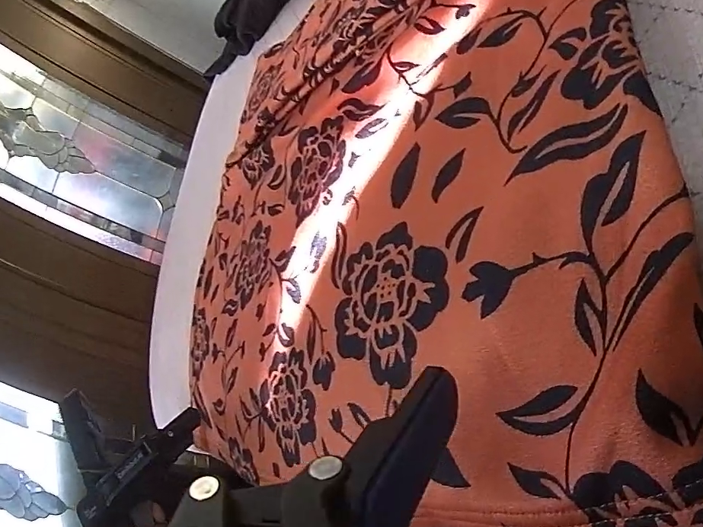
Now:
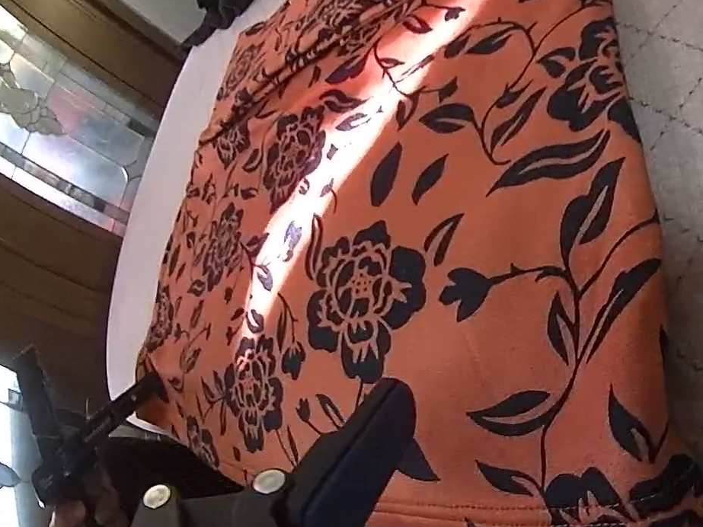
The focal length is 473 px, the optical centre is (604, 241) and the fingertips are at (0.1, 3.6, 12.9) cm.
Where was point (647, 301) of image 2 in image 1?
[678, 280]
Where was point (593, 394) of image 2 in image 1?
[623, 383]
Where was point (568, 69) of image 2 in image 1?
[580, 49]
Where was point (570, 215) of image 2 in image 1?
[590, 195]
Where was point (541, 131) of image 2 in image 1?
[556, 113]
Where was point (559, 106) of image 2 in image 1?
[573, 86]
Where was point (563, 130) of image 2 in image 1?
[577, 109]
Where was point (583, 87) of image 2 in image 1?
[596, 64]
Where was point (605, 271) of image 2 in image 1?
[632, 252]
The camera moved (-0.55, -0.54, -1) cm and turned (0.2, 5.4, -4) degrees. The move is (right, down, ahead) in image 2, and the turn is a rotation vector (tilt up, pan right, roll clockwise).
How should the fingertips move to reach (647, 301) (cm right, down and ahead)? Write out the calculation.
Match in image 1: (678, 280)
Lens distortion: small
Without the rotation = (678, 280) rotated by (-0.2, -5.4, 4) degrees = (630, 285)
Parallax in x = 630 - 647 = -17 px
Pixels from centre = 630 - 604 = 26 px
Depth = (focal length * move right - pixels from centre * move ahead) / parallax = (473 * (-0.55) - 26 * (-1)) / (-17) = (-260.15 - (-26)) / (-17) = -234.15 / (-17) = 13.8 cm
Right of the camera = (x - centre x) * depth / focal length = (647 - 604) * 13.8 / 473 = 1.3 cm
Down from the camera = (y - centre y) * depth / focal length = (301 - 241) * 13.8 / 473 = 1.8 cm
Offset = (right, down, depth) - fingertips = (1.3, 1.8, 13.8) - (0.1, 3.6, 12.9) = (1.2, -1.8, 0.9) cm
If I closed now, would that point be between the fingertips? maybe
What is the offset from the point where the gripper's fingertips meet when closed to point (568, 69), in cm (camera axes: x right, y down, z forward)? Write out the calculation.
Match in image 1: (580, 49)
Lens distortion: too large to triangulate
Estimated depth: about 18.0 cm
Right of the camera: about -1.4 cm
Down from the camera: about -6.9 cm
Offset = (right, down, depth) - fingertips = (-1.4, -6.9, 18.0) - (0.1, 3.6, 12.9) = (-1.5, -10.5, 5.1) cm
If I closed now, would that point be between the fingertips? no
